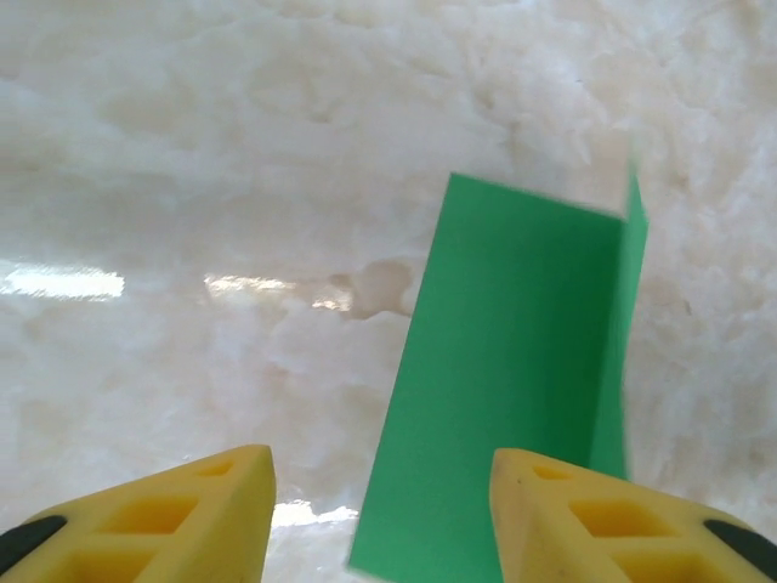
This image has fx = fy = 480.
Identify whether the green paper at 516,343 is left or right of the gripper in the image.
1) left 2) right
2)

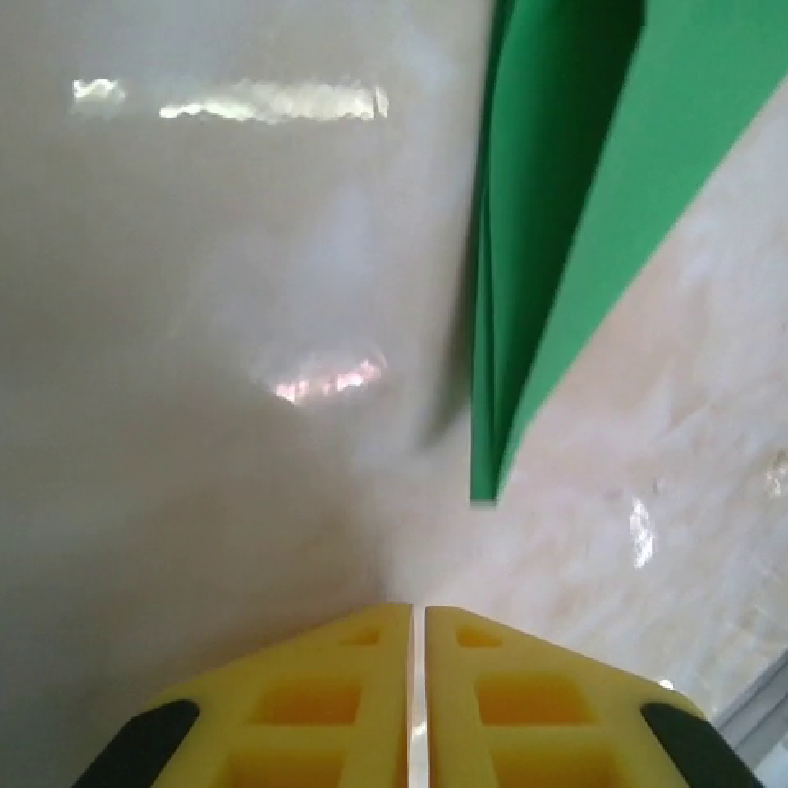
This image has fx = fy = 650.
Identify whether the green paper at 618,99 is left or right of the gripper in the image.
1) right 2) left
1)

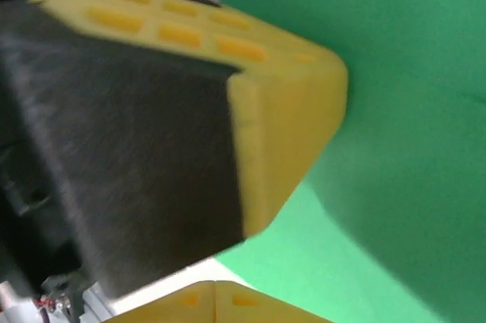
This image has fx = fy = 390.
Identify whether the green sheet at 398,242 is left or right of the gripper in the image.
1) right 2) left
1)

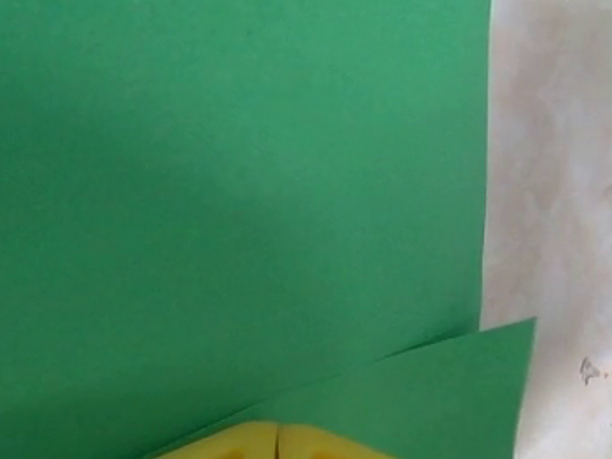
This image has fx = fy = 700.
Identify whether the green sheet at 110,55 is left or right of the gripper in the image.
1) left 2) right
1)

